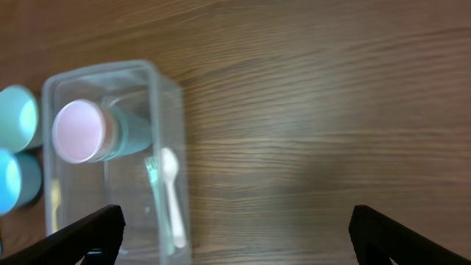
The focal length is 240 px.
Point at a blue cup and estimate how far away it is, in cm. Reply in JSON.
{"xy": [20, 169], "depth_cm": 42.2}
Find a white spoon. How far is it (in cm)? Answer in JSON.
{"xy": [169, 157], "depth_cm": 39.5}
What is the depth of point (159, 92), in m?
0.306
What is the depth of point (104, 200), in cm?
43.0
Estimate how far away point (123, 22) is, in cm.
42.9
